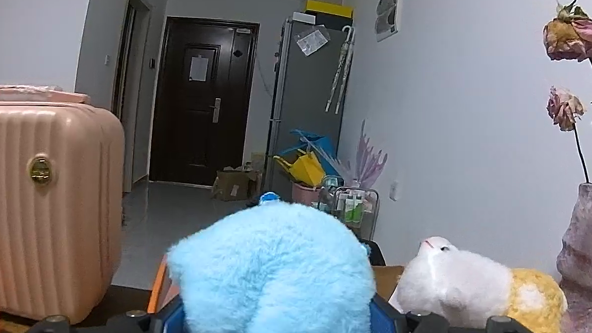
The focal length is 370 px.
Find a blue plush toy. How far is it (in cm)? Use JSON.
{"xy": [277, 291], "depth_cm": 12.8}
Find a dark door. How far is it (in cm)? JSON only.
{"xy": [203, 97], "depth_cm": 441.9}
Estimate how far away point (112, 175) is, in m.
0.386
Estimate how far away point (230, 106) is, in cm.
448.7
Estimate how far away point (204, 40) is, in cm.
424.1
